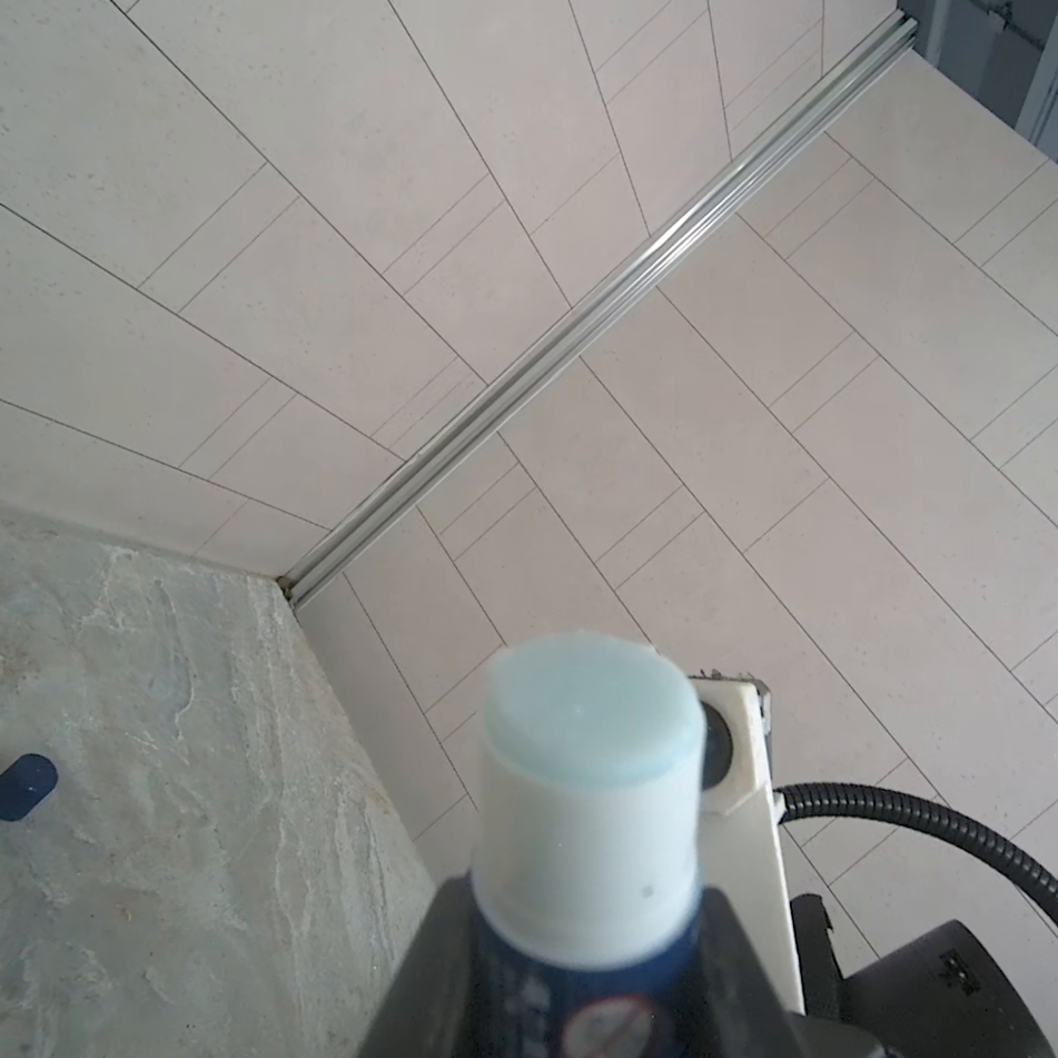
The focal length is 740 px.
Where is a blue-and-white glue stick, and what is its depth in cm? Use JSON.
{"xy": [584, 870], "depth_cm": 7.2}
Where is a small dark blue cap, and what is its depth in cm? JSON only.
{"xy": [20, 787], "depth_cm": 41.8}
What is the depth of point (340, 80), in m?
0.534
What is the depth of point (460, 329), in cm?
79.5
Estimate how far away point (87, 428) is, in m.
0.608
